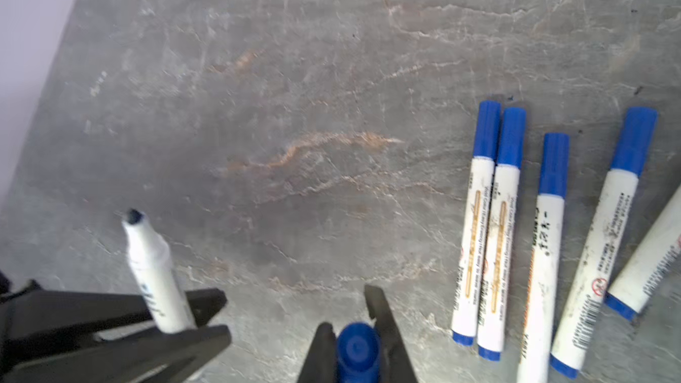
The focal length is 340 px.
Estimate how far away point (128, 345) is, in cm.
14.3
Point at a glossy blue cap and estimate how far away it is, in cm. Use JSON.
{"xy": [566, 370], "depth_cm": 17.5}
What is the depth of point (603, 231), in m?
0.18
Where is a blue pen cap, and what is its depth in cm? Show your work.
Pixel: (515, 116)
Opposite edges: (509, 164), (515, 107)
Size in the image = √((515 − 509)² + (164 − 107)²) = 57 px
Physical size ≈ 3.3 cm
Distance from the camera = focal length × physical size / size in the image = 340 × 3.3 / 57 = 19.7 cm
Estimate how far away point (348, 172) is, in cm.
26.4
